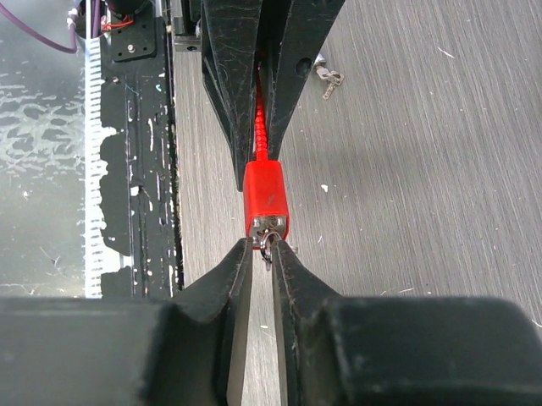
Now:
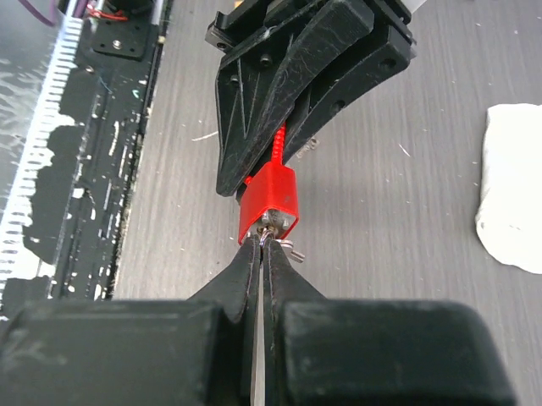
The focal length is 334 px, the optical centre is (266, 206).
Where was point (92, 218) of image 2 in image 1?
[151, 210]
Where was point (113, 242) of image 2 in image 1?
[173, 226]
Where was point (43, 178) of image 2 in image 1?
[105, 185]
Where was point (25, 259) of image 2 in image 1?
[109, 256]
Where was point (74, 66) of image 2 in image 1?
[103, 81]
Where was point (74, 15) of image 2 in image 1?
[92, 36]
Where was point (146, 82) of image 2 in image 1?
[164, 74]
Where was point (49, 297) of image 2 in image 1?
[135, 283]
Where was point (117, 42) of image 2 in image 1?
[131, 46]
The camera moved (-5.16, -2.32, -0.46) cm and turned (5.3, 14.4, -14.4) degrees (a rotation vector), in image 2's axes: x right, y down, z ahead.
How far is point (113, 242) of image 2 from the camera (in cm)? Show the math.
Match in image 1: (173, 226)
Lens distortion: small
Without the rotation = (173, 226) rotated by (-5.3, -14.4, 14.4) degrees = (67, 223)
Disparity in x = 67 - 113 = -46 px
Pixels from centre = 67 - 266 = -199 px
Depth = (focal length · move right - pixels from centre · move ahead) / disparity = (334 · (-5.16) - (-199) · (-0.46)) / (-46) = (-1723.44 - 91.54) / (-46) = -1814.98 / (-46) = 39.5 cm
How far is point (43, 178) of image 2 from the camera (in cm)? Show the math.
Match in image 1: (105, 185)
Lens distortion: small
Without the rotation = (105, 185) rotated by (-5.3, -14.4, 14.4) degrees = (-4, 157)
Disparity in x = -4 - 43 = -47 px
Pixels from centre = -4 - 266 = -270 px
Depth = (focal length · move right - pixels from centre · move ahead) / disparity = (334 · (-5.16) - (-270) · (-0.46)) / (-47) = (-1723.44 - 124.2) / (-47) = -1847.64 / (-47) = 39.3 cm
